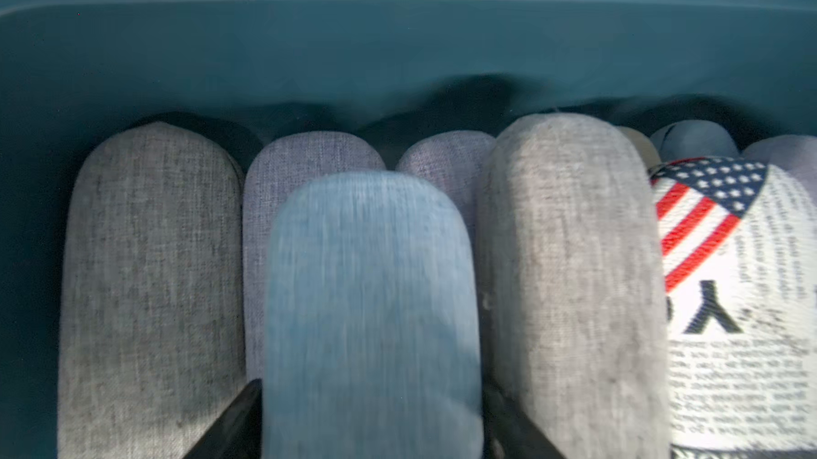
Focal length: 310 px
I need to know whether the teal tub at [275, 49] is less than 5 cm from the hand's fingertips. No.
